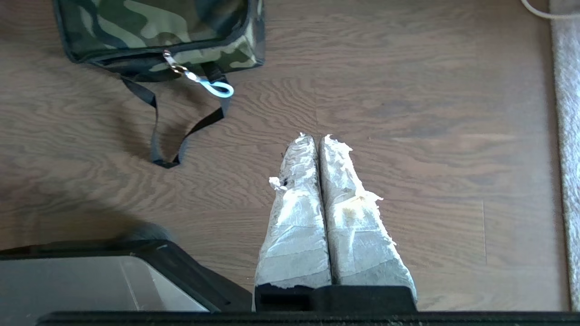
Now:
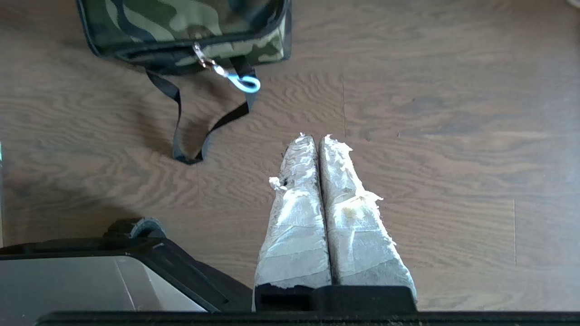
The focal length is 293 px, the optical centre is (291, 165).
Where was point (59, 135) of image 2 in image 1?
[42, 140]
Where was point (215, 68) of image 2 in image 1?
[187, 73]
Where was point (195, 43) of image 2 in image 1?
[166, 50]
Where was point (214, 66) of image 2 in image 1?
[185, 72]
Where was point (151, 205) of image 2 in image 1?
[130, 208]
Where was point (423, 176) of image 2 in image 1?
[394, 178]
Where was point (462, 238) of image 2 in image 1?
[433, 239]
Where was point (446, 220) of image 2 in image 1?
[417, 221]
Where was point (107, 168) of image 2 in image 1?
[88, 172]
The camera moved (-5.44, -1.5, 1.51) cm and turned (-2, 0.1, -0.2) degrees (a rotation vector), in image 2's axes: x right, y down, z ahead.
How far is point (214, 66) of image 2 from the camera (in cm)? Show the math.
In image 1: (185, 72)
Lens distortion: small
With the camera's turn undone = (185, 72) rotated by (2, -0.1, 0.2) degrees = (184, 60)
Parallax in x = 184 − 214 = -30 px
Pixels from centre = 184 − 291 = -107 px
Depth = (focal length × move right − pixels from centre × move ahead) / parallax = (293 × (-5.44) − (-107) × 1.51) / (-30) = (-1593.92 − (-161.57)) / (-30) = -1432.35 / (-30) = 47.7 cm
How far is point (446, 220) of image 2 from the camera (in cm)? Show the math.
In image 1: (417, 221)
Lens distortion: small
With the camera's turn undone = (417, 221) rotated by (2, -0.1, 0.2) degrees = (415, 211)
Parallax in x = 415 − 446 = -31 px
Pixels from centre = 415 − 291 = 124 px
Depth = (focal length × move right − pixels from centre × move ahead) / parallax = (293 × (-5.44) − 124 × 1.51) / (-31) = (-1593.92 − 187.24) / (-31) = -1781.16 / (-31) = 57.5 cm
